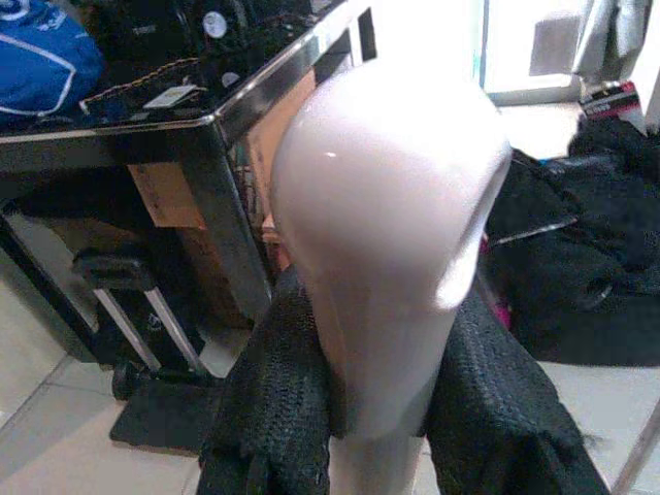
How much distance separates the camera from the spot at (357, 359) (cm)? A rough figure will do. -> 6 centimetres.
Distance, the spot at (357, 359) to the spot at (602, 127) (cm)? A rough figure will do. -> 136 centimetres.
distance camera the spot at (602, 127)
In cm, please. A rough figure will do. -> 115 centimetres.
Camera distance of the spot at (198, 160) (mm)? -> 656 millimetres.
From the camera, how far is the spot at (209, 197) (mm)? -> 702 millimetres.
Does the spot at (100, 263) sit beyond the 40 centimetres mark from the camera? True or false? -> True.
